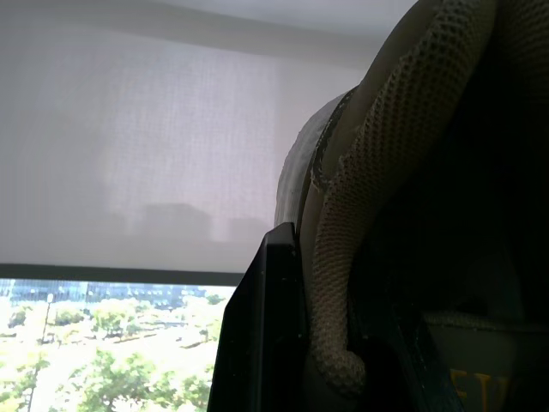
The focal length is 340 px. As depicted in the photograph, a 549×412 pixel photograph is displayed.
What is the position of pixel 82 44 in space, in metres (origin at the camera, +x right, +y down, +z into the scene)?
(-0.483, -0.392, 0.828)

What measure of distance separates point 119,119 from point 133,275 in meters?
0.38

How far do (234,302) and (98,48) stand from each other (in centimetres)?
97.2

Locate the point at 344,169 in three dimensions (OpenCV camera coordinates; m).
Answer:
(0.012, -0.006, 0.061)

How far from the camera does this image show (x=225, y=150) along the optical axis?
2.826ft

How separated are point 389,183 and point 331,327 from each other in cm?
2.8

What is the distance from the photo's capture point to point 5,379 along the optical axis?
71.5cm

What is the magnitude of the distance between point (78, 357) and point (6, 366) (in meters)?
0.14

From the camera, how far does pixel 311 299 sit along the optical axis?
0.205 ft

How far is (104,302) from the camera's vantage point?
0.76 meters

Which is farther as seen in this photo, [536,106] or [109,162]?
[109,162]

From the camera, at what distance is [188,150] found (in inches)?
33.28

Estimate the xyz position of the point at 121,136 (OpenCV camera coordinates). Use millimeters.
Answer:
(-380, -161, 816)

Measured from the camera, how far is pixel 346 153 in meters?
0.06

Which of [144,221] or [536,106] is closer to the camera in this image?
[536,106]

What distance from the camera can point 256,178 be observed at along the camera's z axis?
0.87 meters

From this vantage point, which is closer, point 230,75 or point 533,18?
point 533,18

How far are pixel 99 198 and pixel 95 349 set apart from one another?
0.34 m

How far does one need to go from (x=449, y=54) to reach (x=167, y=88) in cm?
89.7

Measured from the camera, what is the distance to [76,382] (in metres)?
0.75

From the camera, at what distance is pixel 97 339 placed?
758 mm
